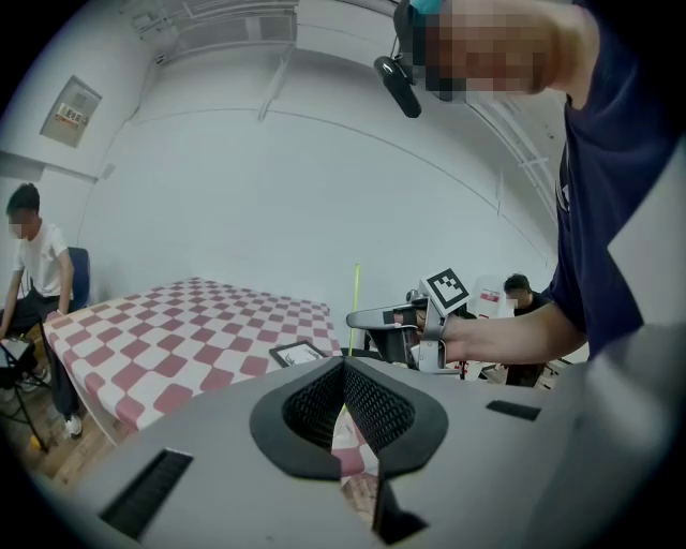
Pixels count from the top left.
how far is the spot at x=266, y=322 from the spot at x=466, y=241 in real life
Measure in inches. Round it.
Around 70 in.
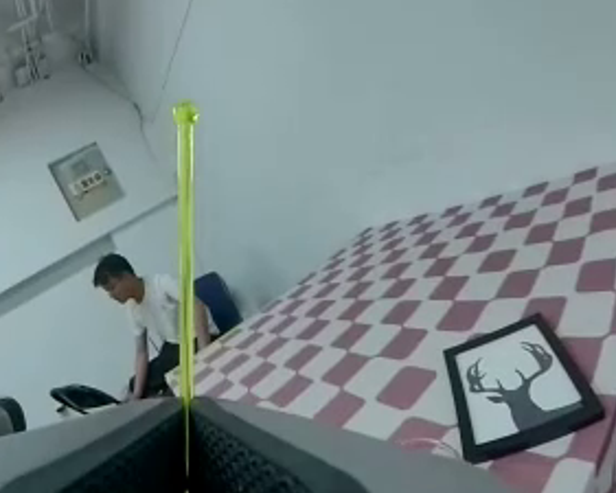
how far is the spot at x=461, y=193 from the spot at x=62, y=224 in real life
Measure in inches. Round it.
Around 103 in.
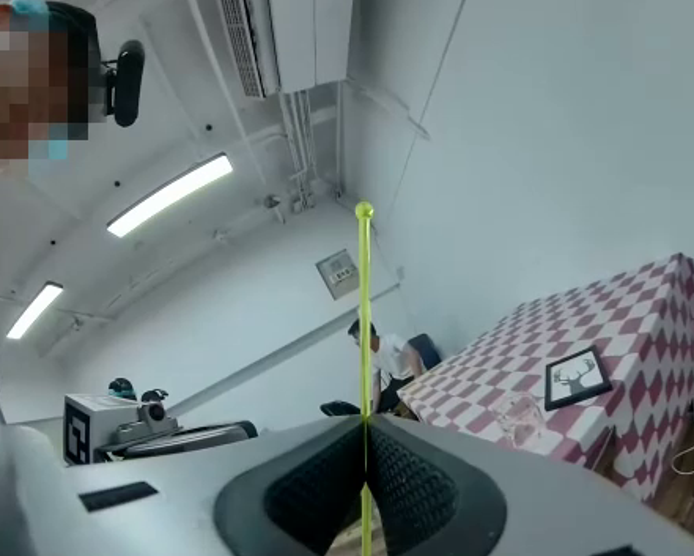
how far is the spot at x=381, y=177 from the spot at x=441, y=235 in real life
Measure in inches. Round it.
Around 36 in.
